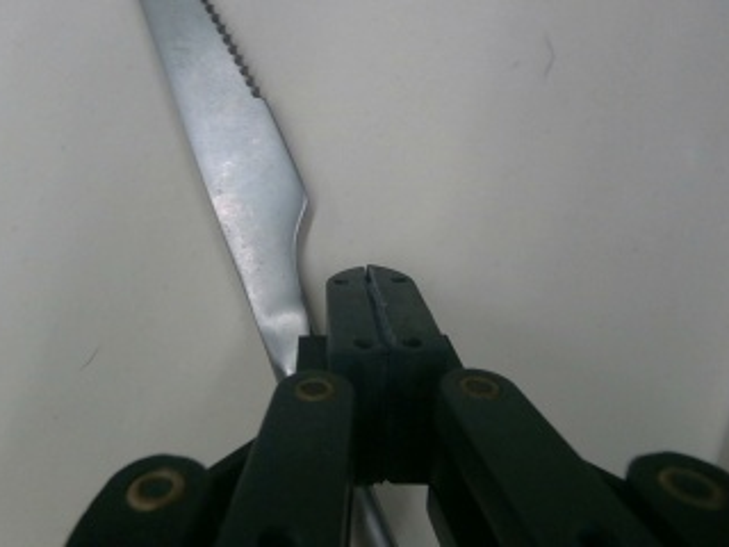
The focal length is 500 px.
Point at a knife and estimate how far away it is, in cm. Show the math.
Pixel: (247, 167)
Opposite edges: (209, 190), (290, 160)
Apparent size = √((290 − 209)² + (190 − 160)²) = 86 px
Physical size ≈ 2.1 cm
Distance = focal length × physical size / apparent size = 500 × 2.1 / 86 = 12.2 cm
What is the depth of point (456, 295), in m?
0.11
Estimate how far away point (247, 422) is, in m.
0.11
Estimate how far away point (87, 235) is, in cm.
11.7
